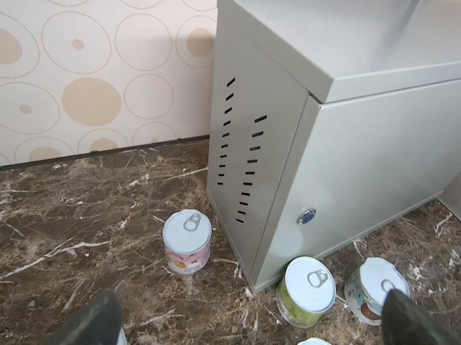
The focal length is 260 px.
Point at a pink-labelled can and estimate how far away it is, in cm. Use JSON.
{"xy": [188, 229], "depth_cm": 41.2}
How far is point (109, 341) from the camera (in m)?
0.088
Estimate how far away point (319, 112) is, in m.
0.205
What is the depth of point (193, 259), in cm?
40.1
